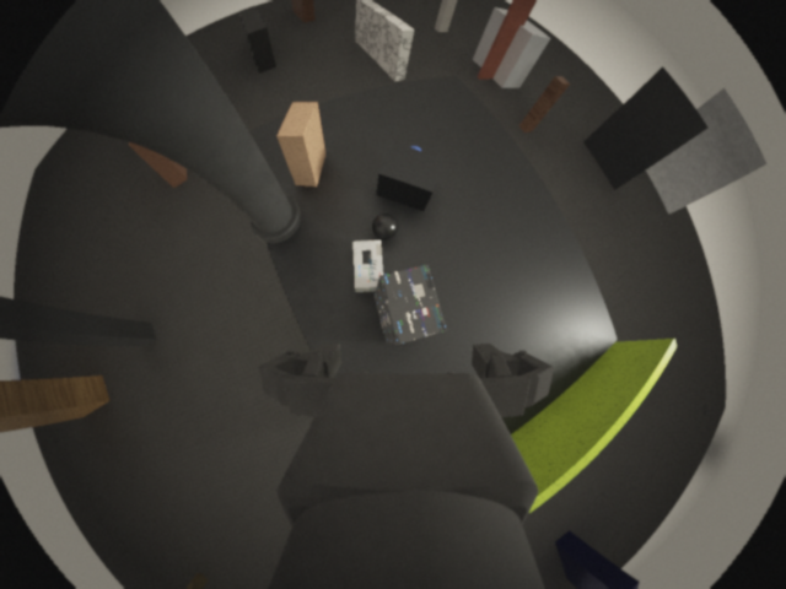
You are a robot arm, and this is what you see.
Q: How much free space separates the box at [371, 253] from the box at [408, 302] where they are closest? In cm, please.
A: 0.5
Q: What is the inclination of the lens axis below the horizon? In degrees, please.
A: 79
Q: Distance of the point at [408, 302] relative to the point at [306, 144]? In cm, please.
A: 26.9
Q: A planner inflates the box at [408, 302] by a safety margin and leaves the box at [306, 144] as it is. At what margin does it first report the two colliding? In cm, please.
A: 22.5
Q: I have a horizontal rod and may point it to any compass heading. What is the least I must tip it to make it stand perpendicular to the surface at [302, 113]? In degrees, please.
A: 90
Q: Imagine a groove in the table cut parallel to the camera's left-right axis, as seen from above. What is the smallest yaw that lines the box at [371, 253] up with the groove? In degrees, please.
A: 86
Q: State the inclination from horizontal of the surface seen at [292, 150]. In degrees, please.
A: 90
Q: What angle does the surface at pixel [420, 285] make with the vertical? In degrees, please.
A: 90
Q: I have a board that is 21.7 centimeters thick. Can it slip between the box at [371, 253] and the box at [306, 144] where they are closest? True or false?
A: false
